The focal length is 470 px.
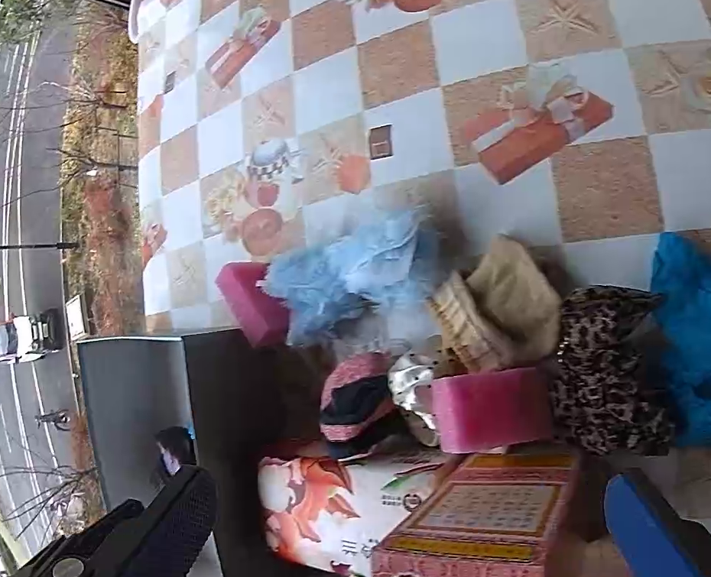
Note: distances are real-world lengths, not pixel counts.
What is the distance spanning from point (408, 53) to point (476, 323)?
214 millimetres

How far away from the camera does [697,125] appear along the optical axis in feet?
0.73

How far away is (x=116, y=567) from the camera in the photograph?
0.217ft

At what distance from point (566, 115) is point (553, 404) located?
18.5 cm

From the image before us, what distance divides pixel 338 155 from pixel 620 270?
22.6 centimetres

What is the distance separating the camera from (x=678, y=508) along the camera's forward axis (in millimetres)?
227

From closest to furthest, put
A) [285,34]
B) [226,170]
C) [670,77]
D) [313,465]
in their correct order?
1. [670,77]
2. [313,465]
3. [285,34]
4. [226,170]

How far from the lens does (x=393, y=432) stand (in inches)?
11.92

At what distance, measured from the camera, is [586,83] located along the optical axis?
260mm

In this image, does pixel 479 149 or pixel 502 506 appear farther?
pixel 479 149

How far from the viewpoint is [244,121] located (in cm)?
42.4

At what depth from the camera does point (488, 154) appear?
0.30m

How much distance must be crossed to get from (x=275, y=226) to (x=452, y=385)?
22.4 cm

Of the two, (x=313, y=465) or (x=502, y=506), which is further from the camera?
(x=313, y=465)

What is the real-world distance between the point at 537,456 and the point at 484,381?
0.215 feet

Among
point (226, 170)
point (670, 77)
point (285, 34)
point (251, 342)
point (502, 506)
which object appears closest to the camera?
point (502, 506)

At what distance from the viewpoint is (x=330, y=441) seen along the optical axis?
0.988 ft

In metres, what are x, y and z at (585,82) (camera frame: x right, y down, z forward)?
(0.144, -0.138, 0.260)

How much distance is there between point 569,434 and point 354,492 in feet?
0.47

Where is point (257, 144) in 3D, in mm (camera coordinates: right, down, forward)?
(-92, -132, 414)

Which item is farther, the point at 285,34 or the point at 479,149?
the point at 285,34

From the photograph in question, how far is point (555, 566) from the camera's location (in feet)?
0.52

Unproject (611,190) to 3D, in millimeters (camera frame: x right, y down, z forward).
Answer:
(155, -64, 256)
